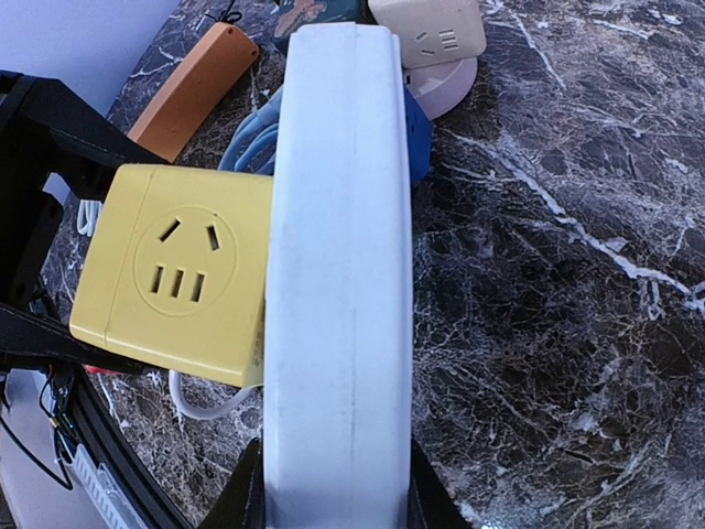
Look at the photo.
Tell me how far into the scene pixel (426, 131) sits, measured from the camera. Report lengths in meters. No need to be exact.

0.20 meters

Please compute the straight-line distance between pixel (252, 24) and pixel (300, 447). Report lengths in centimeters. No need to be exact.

43 centimeters

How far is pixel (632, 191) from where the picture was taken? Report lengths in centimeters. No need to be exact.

17 centimeters

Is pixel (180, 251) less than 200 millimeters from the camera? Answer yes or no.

yes

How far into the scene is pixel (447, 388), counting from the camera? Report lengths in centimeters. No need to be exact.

19 centimeters

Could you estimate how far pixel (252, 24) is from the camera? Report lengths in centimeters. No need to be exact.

35 centimeters

